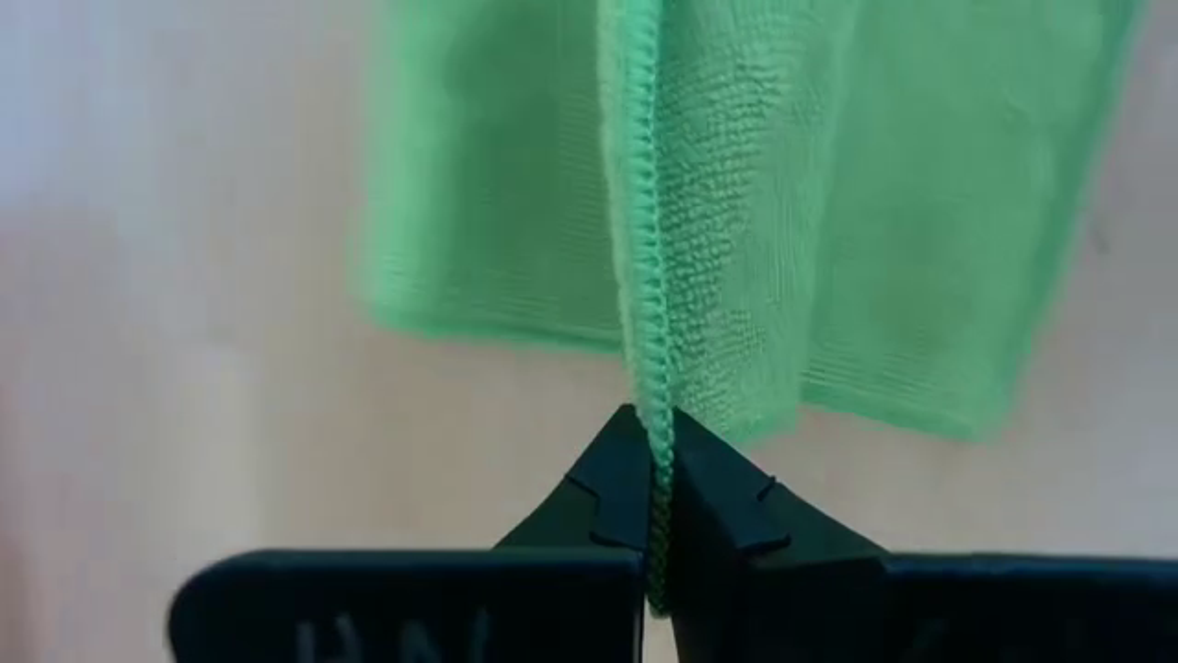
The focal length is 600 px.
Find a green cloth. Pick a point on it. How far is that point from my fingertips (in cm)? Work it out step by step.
Where the fingertips would meet: at (649, 441), depth ≈ 11.0 cm
Green cloth: at (742, 190), depth ≈ 12.5 cm
Ahead = object depth - fingertip depth = 12.5 - 11.0 = 1.5 cm
Right of the fingertips ≈ 2.1 cm
Down from the fingertips ≈ -5.0 cm
Straight-line distance = √(ahead² + right² + down²) = √(1.5² + 2.1² + (-5.0)²) = 5.6 cm
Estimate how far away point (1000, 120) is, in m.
0.141
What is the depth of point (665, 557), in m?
0.083
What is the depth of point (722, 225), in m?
0.123
